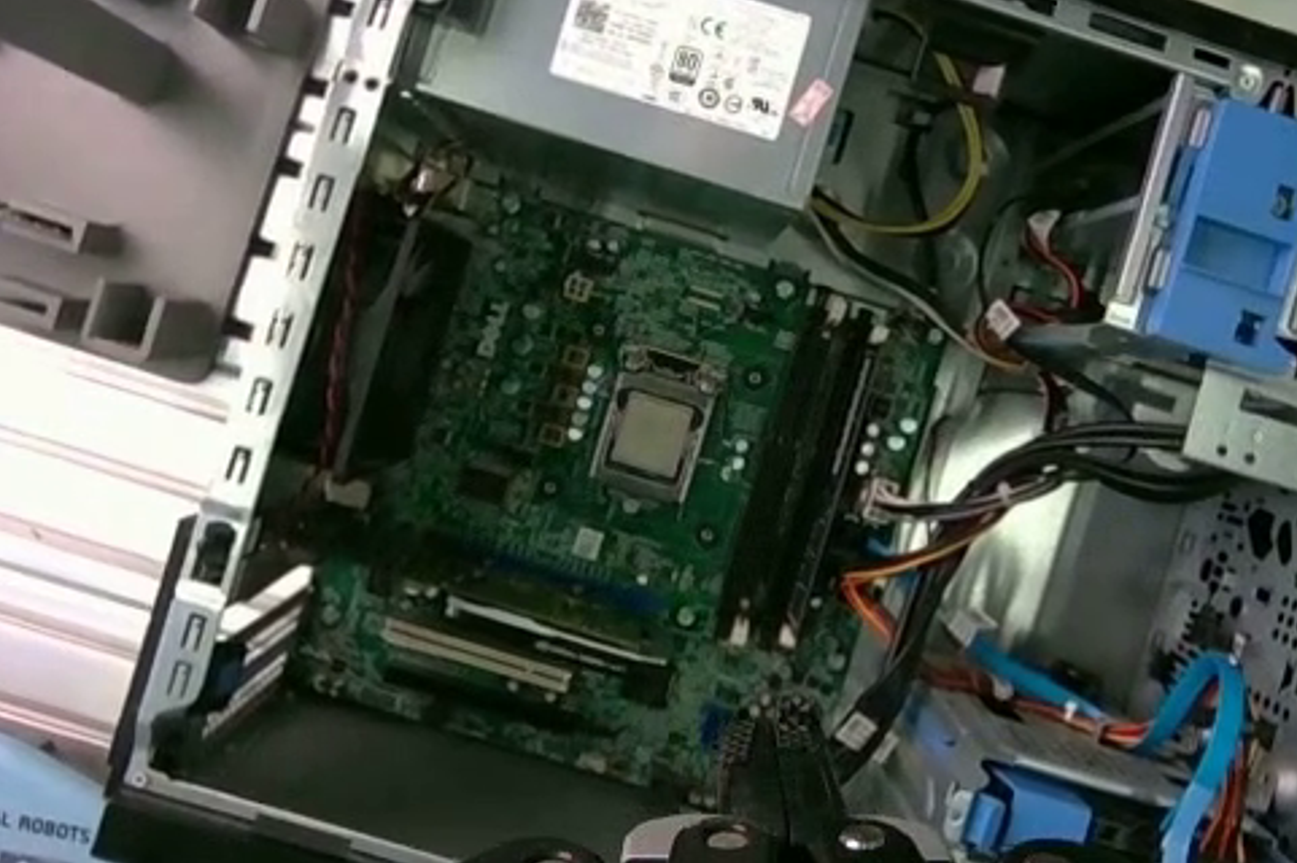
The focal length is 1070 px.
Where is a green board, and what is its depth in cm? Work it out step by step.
Pixel: (546, 511)
Edges: (543, 754), (691, 244)
Apparent size = √((691 − 543)² + (754 − 244)²) = 531 px
Real size ≈ 24.1 cm
Depth = focal length × real size / apparent size = 1070 × 24.1 / 531 = 48.6 cm
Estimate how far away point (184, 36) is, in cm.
48.8
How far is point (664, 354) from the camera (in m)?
0.48
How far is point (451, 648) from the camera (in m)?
0.47
